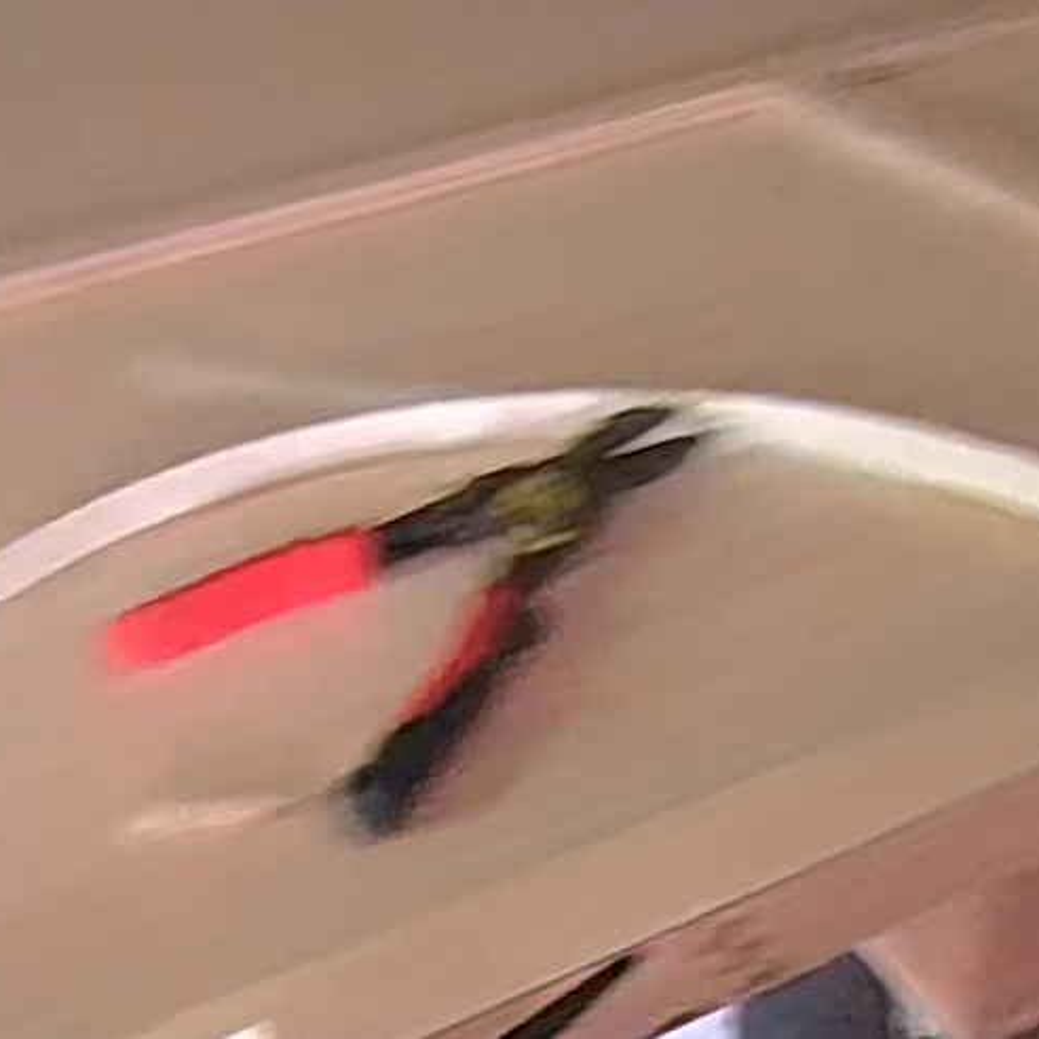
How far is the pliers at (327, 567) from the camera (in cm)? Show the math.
Opposite edges: (115, 662), (709, 431)
Physical size across the line of sight: about 23.2 cm
Apparent size = sqrt((709 - 115)^2 + (662 - 431)^2) = 637 px
Focal length: about 1500 px
Depth = focal length * physical size / apparent size = 1500 * 23.2 / 637 = 54.6 cm
